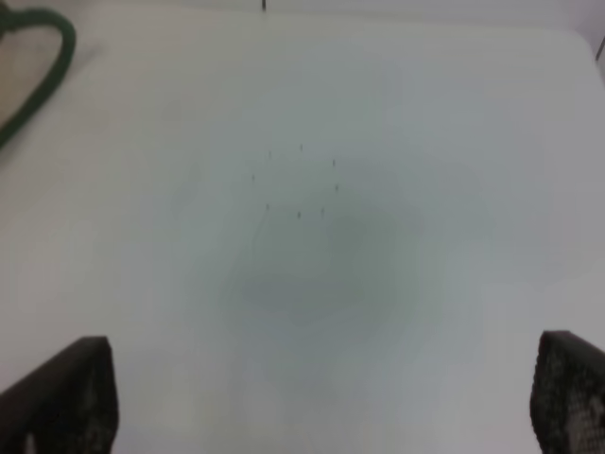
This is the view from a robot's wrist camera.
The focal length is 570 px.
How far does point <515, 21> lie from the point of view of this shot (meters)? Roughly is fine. about 0.65 meters
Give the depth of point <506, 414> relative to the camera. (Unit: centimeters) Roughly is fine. about 38 centimeters
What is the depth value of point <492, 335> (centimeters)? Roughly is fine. about 42 centimeters
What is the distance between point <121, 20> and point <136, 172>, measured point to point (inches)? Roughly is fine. about 9 inches
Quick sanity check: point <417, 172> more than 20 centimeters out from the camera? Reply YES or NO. YES
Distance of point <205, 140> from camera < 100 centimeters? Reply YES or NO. YES
